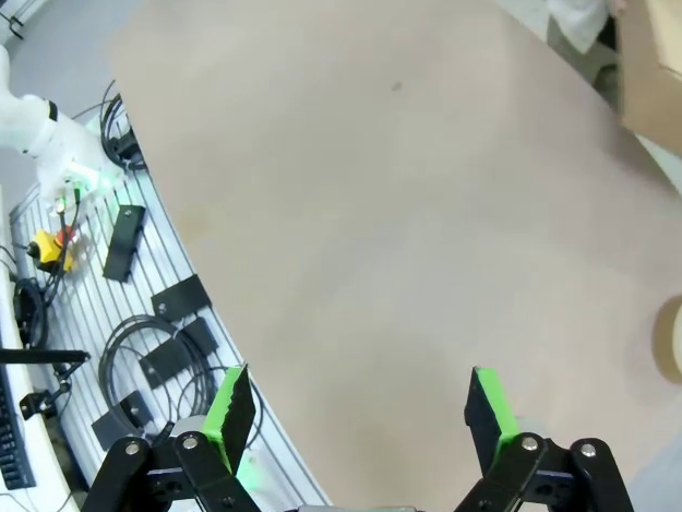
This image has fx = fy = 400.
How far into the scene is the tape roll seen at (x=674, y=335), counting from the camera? Around 329 mm.
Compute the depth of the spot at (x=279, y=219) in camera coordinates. Around 480 mm.
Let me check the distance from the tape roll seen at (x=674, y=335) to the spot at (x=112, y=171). Around 991 mm.
